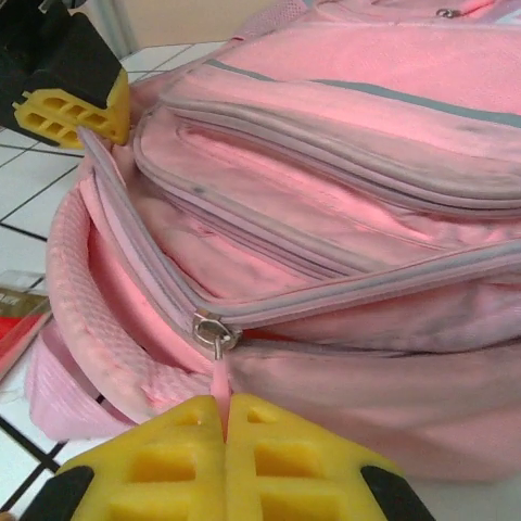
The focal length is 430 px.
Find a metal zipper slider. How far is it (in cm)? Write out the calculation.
Pixel: (213, 335)
Edges: (194, 320), (231, 347)
Span in pixels = sqrt((231 - 194)**2 + (347 - 320)**2) = 46 px
Physical span ~ 1.3 cm
Depth = focal length * physical span / span in pixels = 430 * 1.3 / 46 = 12.2 cm
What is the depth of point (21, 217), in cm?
33.0
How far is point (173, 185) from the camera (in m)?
0.182
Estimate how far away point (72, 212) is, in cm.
18.0
